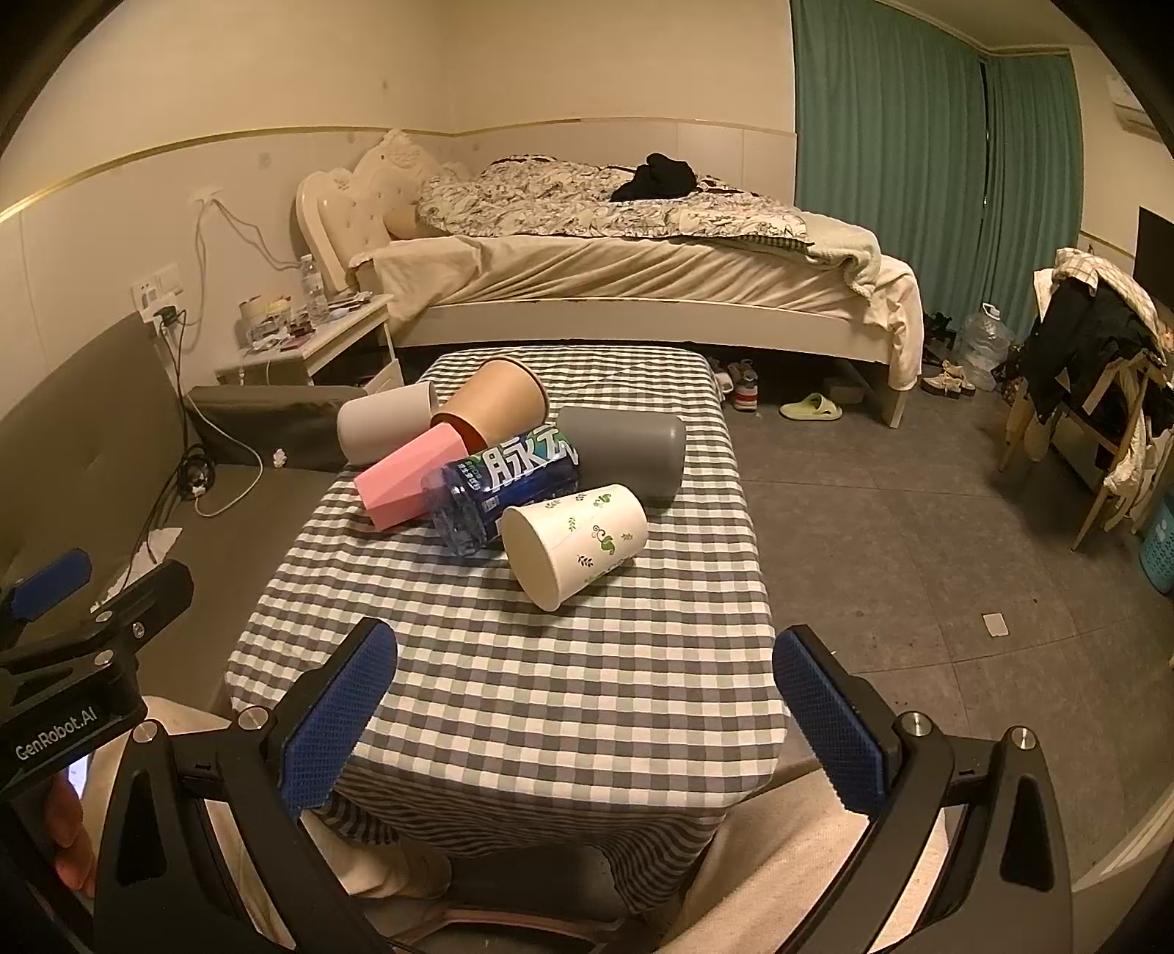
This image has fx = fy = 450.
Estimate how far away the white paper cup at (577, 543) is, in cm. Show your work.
True span ≈ 5.8 cm
Edge pixels: (564, 497), (590, 584)
Span in pixels = √((590 - 564)² + (584 - 497)²) = 91 px
Distance = focal length · true span / span in pixels = 450 · 5.8 / 91 = 28.7 cm
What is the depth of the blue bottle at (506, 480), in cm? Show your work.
True span ≈ 12.1 cm
Edge pixels: (434, 528), (568, 440)
Span in pixels = √((568 - 434)² + (528 - 440)²) = 160 px
Distance = focal length · true span / span in pixels = 450 · 12.1 / 160 = 34.0 cm
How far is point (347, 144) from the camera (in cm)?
124.5
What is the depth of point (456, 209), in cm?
138.5
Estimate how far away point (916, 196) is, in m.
1.899
